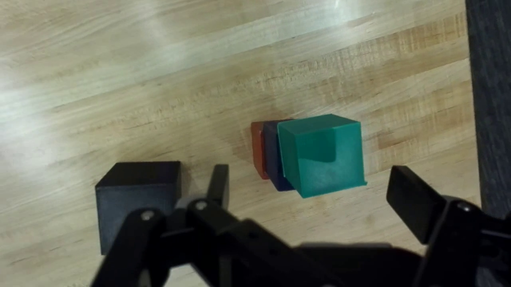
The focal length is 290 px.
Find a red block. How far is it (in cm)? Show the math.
Pixel: (256, 126)
Edge pixels: (257, 122), (261, 177)
Size in the image = √((261 − 257)² + (177 − 122)²) = 55 px
Physical size ≈ 5.8 cm
Depth = focal length × physical size ÷ size in the image = 290 × 5.8 ÷ 55 = 30.6 cm
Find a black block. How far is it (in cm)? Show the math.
Pixel: (139, 185)
Edge pixels: (97, 209), (174, 204)
Size in the image = √((174 − 97)² + (209 − 204)²) = 77 px
Physical size ≈ 6.3 cm
Depth = focal length × physical size ÷ size in the image = 290 × 6.3 ÷ 77 = 23.7 cm
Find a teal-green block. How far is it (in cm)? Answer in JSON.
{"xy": [321, 156], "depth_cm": 18.4}
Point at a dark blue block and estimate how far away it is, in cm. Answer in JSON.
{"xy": [272, 148], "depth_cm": 23.9}
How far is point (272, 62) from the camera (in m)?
0.313
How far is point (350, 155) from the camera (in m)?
0.187
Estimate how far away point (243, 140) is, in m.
0.327
